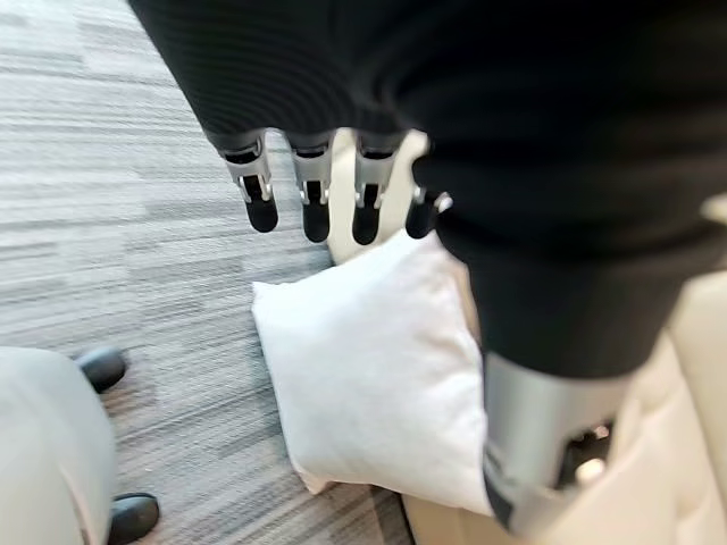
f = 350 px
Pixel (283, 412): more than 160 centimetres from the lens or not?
nope
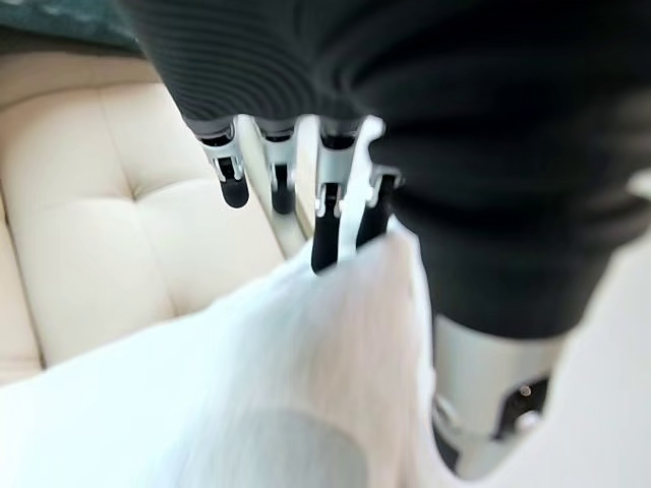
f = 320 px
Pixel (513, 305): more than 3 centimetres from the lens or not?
yep
